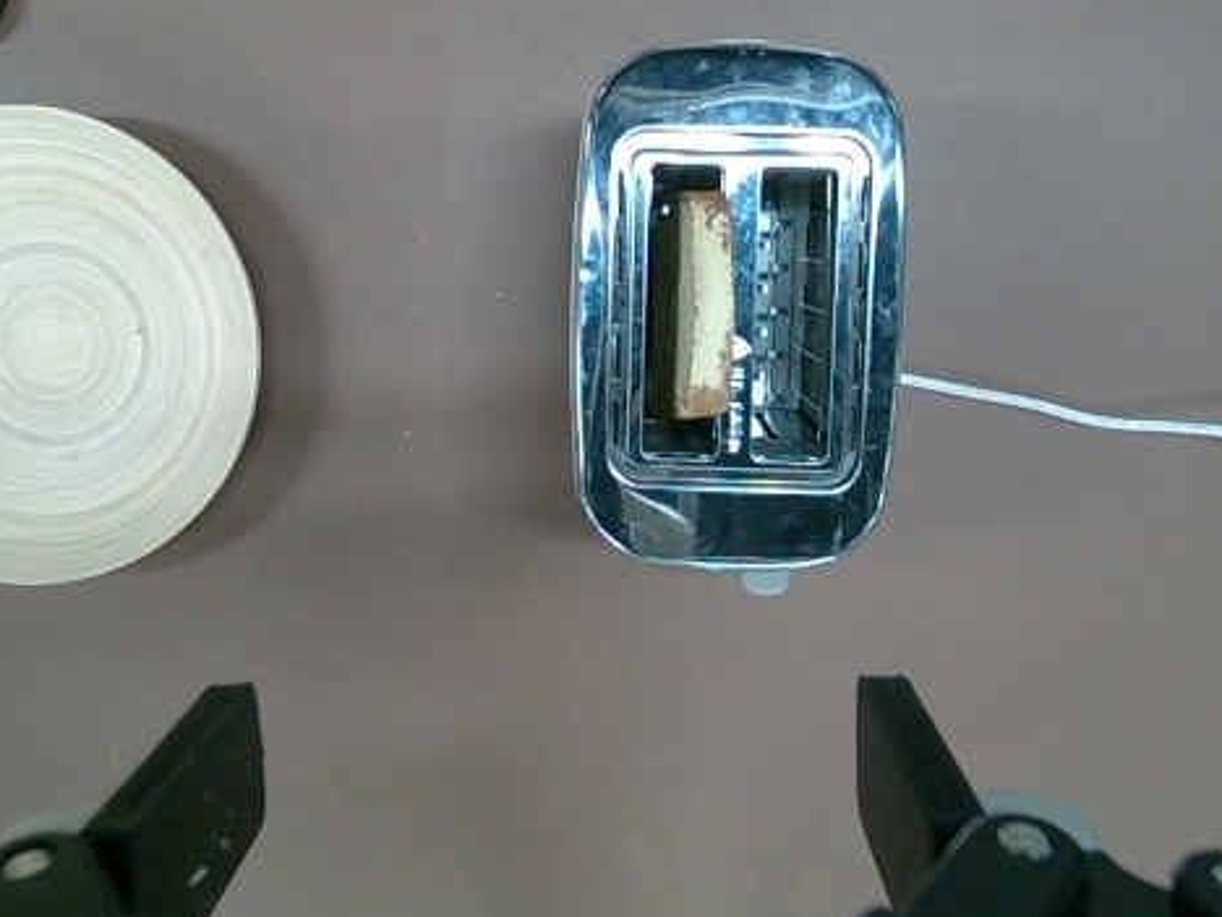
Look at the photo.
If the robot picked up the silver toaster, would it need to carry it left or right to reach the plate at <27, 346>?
left
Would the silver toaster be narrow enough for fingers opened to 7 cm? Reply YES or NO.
NO
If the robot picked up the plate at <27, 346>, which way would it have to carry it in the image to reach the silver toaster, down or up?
up
